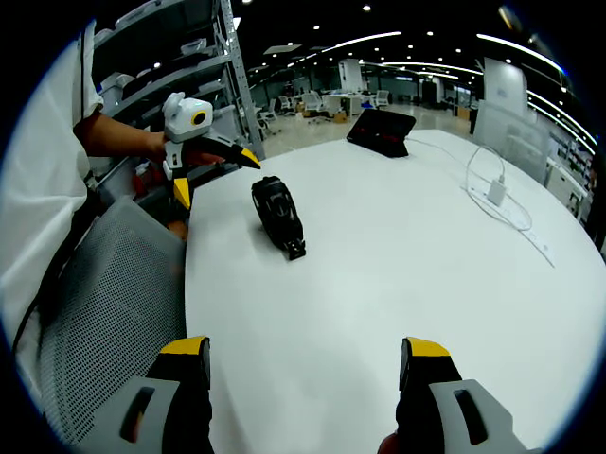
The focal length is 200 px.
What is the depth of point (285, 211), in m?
0.246
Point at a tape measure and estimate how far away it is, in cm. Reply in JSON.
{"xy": [277, 213], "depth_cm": 24.6}
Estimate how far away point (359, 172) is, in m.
0.428
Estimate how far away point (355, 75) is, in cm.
388.1
